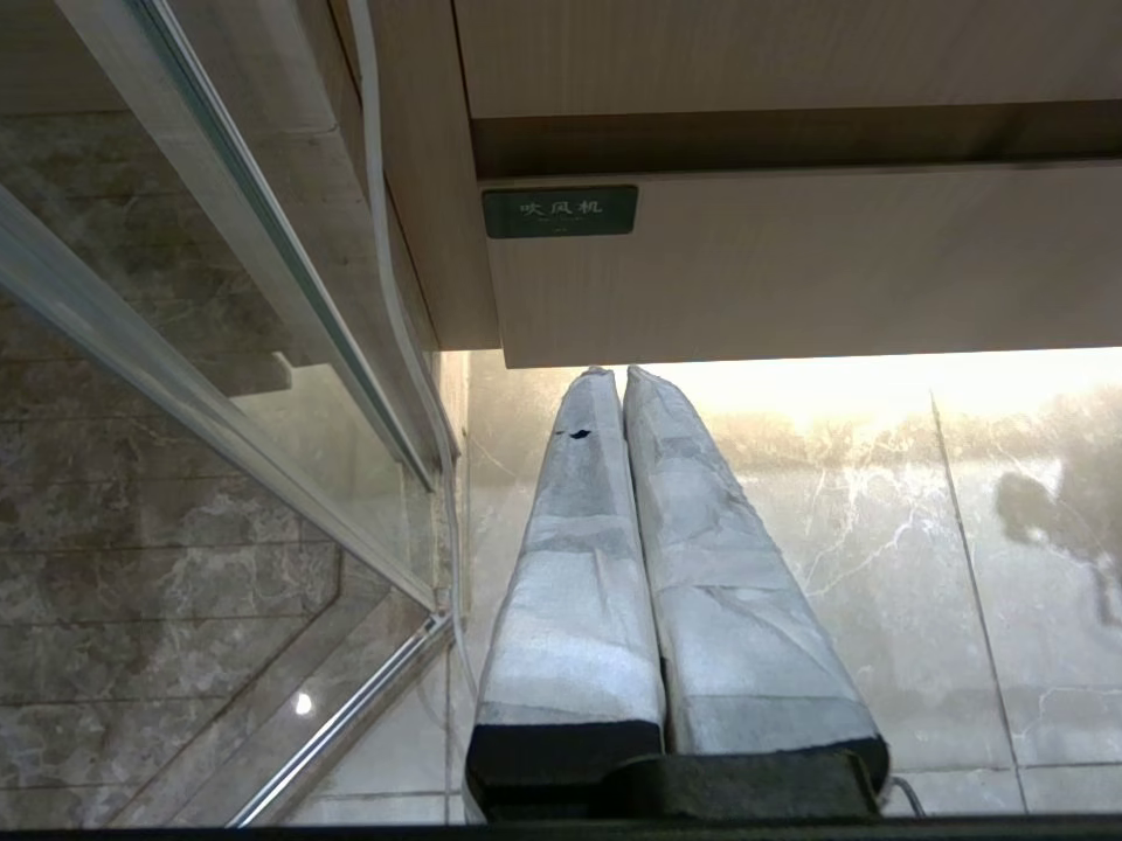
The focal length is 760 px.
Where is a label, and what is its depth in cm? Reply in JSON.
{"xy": [561, 210], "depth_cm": 47.1}
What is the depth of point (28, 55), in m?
0.18
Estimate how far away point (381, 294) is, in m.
0.46
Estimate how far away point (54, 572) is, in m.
0.72
